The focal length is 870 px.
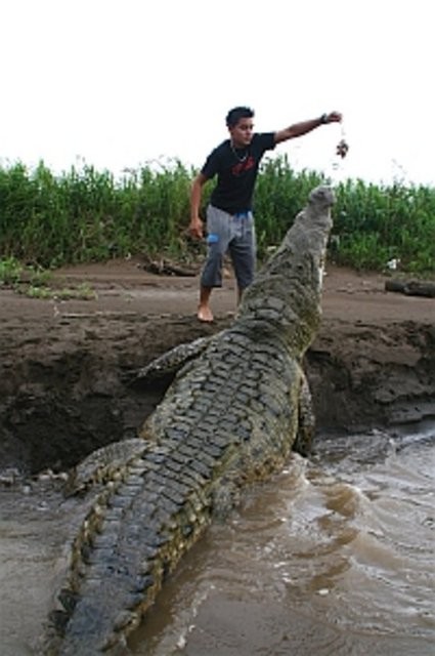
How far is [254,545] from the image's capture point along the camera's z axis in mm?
4000

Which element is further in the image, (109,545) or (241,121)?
(241,121)

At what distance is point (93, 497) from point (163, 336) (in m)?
1.89

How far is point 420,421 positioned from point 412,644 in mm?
3071

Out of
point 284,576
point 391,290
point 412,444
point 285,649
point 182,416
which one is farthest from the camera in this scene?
point 391,290

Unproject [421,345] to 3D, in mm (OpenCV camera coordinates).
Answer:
(1529, 134, 6516)

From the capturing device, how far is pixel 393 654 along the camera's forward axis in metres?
3.11

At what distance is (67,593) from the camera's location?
312 cm

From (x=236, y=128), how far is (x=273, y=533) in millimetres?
3309

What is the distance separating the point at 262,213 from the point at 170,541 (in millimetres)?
8134

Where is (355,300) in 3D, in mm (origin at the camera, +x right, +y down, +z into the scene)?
(1343, -264, 8438)

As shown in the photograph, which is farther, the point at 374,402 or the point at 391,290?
the point at 391,290

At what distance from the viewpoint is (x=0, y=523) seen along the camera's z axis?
4.30 m

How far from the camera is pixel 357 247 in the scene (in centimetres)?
1107

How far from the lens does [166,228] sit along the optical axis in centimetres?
1088

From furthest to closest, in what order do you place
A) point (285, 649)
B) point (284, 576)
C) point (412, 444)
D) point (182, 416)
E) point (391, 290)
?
point (391, 290) > point (412, 444) > point (182, 416) > point (284, 576) > point (285, 649)

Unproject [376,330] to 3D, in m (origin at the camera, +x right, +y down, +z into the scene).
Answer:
(1.20, 0.02, 6.59)

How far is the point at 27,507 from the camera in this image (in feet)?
14.9

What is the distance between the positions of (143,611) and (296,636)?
1.89ft

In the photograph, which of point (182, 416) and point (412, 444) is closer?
point (182, 416)

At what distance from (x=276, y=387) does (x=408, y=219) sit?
7607 millimetres

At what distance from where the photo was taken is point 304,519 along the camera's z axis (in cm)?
436

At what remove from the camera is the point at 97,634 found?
9.45 feet
